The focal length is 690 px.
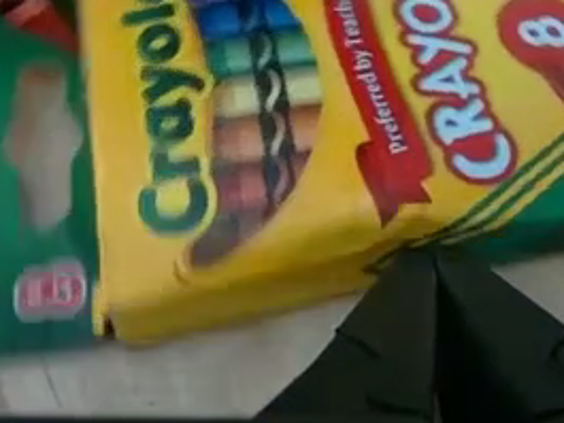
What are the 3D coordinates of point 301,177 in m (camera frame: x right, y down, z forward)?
(0.003, -0.005, 0.099)

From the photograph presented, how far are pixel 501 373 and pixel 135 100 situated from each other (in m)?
0.065

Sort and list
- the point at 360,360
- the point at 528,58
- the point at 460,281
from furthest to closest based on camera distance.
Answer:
the point at 528,58 > the point at 460,281 > the point at 360,360

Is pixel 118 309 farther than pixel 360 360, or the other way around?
pixel 118 309

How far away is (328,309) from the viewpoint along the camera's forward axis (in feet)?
0.345

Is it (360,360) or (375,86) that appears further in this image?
(375,86)

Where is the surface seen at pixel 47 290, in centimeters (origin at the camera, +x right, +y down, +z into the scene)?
(-3.2, 1.1, 10.2)

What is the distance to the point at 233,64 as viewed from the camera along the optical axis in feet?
0.347

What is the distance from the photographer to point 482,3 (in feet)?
0.377

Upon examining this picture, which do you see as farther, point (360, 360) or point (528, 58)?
point (528, 58)

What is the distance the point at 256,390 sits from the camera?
0.327ft

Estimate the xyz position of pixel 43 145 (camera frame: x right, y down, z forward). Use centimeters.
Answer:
(-3.7, -1.0, 11.2)

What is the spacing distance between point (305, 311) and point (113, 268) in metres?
0.028

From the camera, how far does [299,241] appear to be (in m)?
0.096

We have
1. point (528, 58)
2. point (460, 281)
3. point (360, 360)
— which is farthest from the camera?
point (528, 58)

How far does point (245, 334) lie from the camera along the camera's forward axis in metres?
0.103

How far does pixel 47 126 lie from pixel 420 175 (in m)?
0.059

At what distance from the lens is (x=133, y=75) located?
106mm

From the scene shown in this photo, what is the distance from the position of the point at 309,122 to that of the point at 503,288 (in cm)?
3.7

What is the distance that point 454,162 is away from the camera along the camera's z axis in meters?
0.101

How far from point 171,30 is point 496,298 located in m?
0.064

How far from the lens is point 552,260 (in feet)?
0.358
